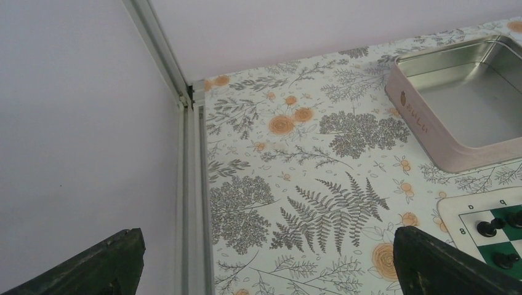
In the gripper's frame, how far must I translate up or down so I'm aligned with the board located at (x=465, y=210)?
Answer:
Down 5.2 in.
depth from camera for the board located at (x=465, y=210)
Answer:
12.5 in.
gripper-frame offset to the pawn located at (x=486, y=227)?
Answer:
Right 9.8 in; down 5.4 in; forward 6.4 in.
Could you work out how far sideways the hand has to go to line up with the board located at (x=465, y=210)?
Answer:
Right 9.5 in.
